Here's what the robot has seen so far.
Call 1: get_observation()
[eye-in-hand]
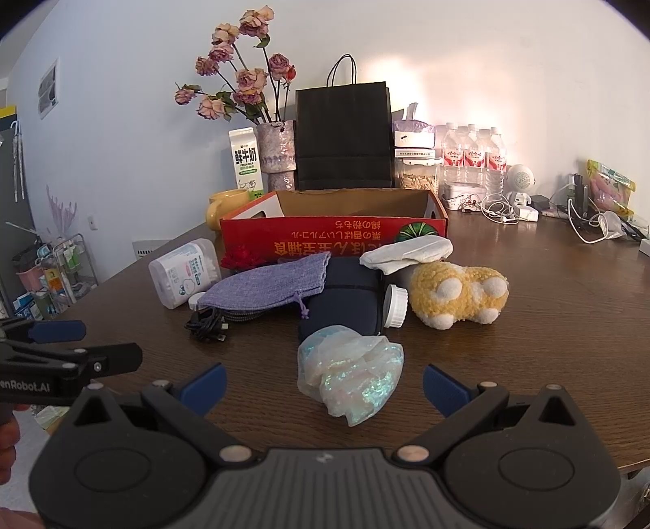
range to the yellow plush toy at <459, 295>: 9.8 inches
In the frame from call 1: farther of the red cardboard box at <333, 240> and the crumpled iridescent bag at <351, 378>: The red cardboard box
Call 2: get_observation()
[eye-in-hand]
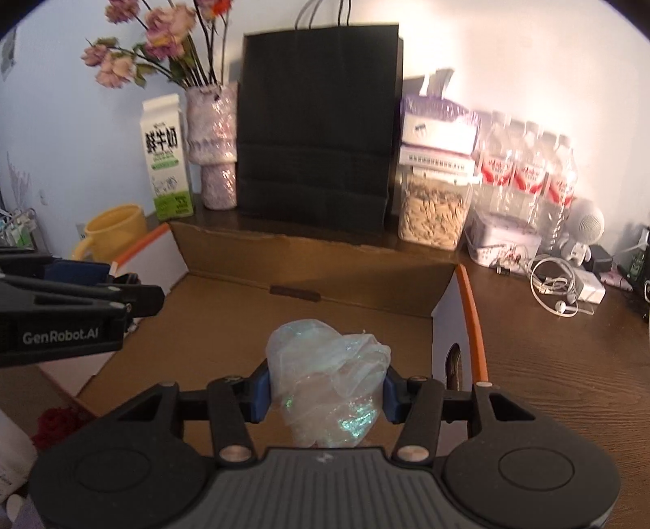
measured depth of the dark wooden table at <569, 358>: 9.9 inches
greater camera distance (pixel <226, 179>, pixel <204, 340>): Pixel <226, 179>
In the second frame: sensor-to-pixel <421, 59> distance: 14.4 inches
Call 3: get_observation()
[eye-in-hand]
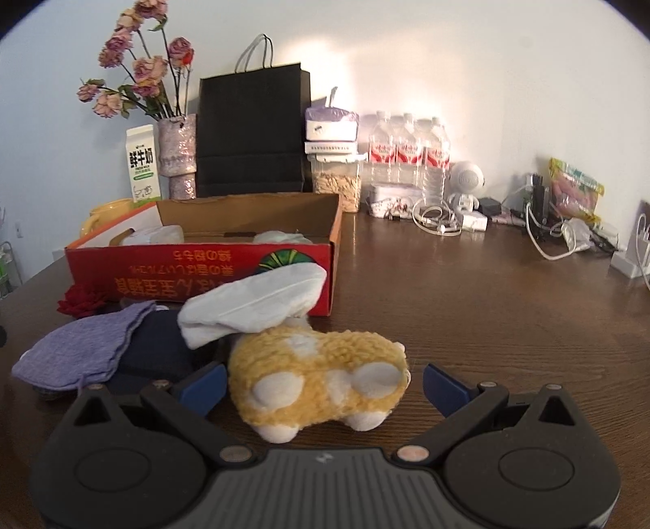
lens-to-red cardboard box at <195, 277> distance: 10.4 inches
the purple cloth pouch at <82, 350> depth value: 7.1 inches
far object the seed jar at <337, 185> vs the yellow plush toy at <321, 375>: The seed jar
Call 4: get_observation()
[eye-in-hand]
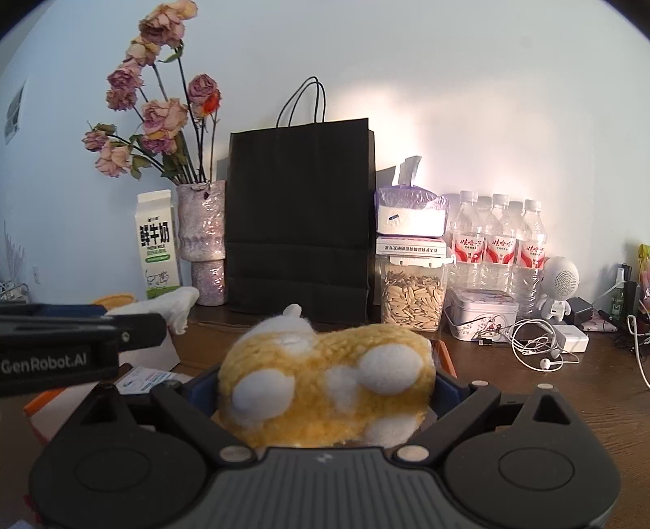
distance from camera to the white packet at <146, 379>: 9.9 inches
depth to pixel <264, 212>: 19.0 inches
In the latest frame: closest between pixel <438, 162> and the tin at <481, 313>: The tin at <481, 313>
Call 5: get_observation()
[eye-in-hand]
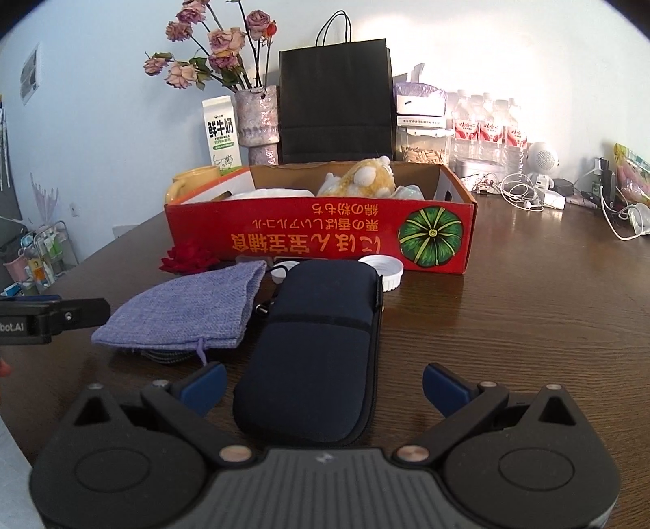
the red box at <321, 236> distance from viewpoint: 11.0 inches
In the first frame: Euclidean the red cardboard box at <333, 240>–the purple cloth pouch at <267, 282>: 4.6 inches
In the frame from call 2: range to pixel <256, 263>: 12.6 inches
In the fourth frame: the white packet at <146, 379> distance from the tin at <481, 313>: 17.4 inches
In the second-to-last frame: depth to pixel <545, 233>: 16.6 inches
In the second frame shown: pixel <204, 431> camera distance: 7.8 inches
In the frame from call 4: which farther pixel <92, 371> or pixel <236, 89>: Pixel <236, 89>
